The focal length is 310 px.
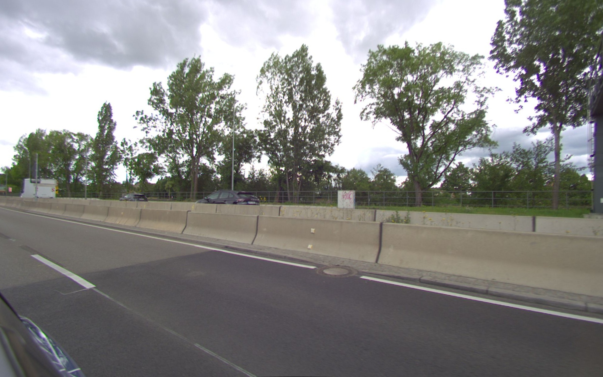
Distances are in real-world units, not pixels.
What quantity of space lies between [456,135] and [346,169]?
14.1 metres

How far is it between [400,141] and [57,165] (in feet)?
265

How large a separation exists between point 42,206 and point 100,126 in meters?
50.3

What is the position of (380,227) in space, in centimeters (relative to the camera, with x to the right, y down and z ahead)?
(160, 75, 600)

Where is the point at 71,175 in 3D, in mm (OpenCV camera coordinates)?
(-56232, -2820, 78213)

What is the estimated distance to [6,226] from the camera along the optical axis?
12070 millimetres

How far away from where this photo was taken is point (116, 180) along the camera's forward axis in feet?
238

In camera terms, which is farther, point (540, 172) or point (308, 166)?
point (308, 166)

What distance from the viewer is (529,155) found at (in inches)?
1028

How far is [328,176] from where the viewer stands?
36.0 meters

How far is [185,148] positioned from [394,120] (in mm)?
37111

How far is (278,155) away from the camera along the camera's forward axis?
3902 centimetres

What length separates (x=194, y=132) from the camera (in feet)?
147

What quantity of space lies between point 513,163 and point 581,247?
2560 centimetres

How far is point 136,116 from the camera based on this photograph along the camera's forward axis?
44294 mm

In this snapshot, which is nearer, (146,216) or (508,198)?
(146,216)

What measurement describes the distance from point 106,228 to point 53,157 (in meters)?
79.7

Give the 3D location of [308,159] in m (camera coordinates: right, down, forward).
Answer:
(1.38, -3.32, 38.15)

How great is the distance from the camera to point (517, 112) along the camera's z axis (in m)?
24.2

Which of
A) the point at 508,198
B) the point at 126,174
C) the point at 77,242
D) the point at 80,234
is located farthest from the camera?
the point at 126,174

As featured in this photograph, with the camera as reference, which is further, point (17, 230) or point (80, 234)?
point (17, 230)

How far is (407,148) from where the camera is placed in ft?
97.4

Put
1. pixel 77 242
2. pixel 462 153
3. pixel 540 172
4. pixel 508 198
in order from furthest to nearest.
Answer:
pixel 462 153, pixel 508 198, pixel 540 172, pixel 77 242
